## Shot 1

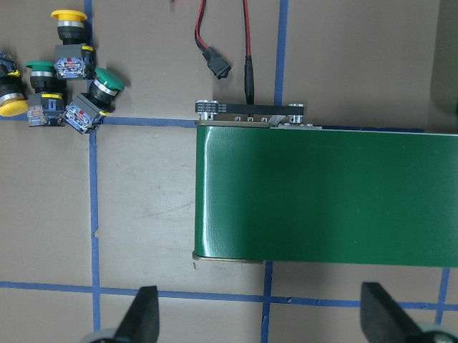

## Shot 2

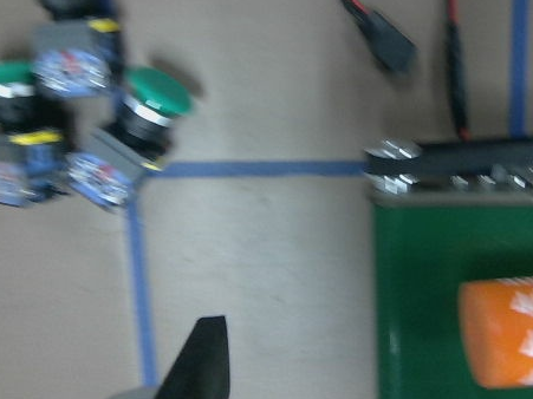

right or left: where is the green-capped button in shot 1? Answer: left
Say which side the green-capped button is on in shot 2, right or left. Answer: left
